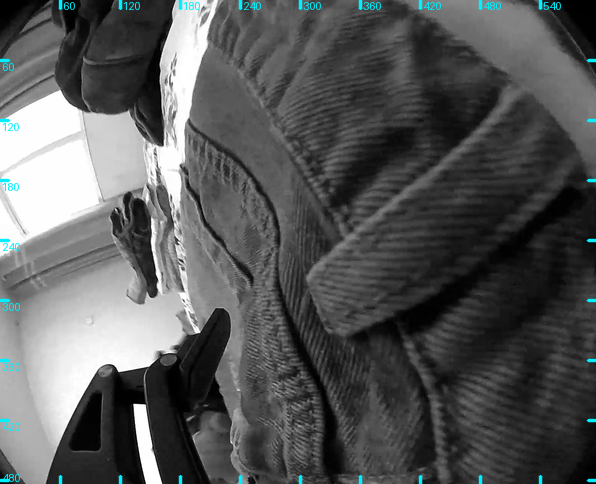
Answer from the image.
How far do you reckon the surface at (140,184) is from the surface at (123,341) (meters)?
1.72 m
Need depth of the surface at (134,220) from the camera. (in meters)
0.68 m
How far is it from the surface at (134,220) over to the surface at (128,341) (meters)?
2.05 m
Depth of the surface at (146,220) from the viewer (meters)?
0.71 m
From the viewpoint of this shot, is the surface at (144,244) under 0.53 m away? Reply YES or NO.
NO
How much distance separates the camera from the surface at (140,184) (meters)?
2.10 m
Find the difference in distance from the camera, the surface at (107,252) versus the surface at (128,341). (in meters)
0.29 m
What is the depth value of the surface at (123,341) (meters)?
1.84 m
